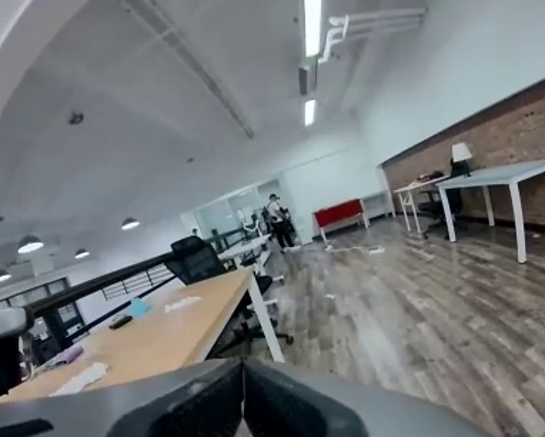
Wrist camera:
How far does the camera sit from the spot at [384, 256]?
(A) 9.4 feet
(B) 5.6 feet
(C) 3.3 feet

A

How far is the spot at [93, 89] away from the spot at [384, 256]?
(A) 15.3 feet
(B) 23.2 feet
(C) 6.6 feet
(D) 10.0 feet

A

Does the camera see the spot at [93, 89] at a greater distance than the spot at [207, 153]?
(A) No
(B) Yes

A

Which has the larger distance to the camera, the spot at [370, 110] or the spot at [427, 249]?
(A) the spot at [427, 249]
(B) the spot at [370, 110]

B

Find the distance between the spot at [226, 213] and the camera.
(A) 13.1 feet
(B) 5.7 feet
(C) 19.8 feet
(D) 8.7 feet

C

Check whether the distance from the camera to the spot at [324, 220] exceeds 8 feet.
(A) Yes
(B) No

A

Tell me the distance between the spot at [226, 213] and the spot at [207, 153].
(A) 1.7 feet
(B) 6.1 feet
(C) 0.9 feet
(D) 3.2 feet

B

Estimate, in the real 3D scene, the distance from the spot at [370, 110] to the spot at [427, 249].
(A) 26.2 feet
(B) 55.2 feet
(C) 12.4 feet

C

